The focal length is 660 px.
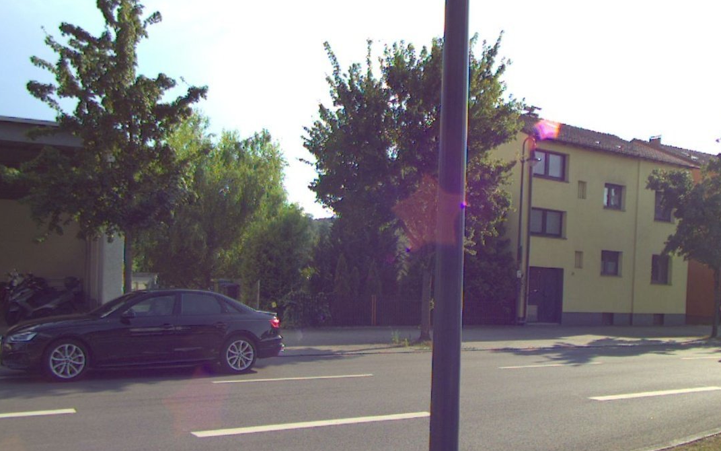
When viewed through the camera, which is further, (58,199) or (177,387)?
(58,199)

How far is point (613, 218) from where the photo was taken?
2875 cm

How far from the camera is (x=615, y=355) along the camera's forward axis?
50.4ft

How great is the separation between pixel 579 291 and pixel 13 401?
77.8ft

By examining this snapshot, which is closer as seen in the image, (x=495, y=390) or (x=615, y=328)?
(x=495, y=390)

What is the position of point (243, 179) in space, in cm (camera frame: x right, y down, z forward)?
(-502, -185, 2847)

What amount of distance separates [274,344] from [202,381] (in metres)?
2.39

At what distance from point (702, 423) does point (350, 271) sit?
15704 millimetres

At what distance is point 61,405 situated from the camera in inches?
298

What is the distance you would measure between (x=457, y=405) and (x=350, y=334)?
10289 mm

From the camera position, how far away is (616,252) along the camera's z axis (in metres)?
29.0

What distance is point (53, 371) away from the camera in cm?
1032

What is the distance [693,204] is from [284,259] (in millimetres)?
14606

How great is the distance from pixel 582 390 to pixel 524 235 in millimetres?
16400

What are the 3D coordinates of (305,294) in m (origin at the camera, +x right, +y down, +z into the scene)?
(-1.79, 2.14, 21.09)

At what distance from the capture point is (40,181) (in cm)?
1356

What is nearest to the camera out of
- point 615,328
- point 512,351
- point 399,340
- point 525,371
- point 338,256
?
point 525,371

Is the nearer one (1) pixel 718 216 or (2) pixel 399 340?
(2) pixel 399 340

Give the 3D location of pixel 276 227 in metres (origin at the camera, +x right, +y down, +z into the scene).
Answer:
(-3.33, 0.10, 26.15)

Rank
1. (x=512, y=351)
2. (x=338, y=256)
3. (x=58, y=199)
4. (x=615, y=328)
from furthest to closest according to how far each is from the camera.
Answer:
(x=615, y=328)
(x=338, y=256)
(x=512, y=351)
(x=58, y=199)

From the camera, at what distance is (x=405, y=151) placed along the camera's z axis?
17.1m

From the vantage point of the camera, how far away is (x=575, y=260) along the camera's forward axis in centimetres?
2768

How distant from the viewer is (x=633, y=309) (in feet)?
96.2
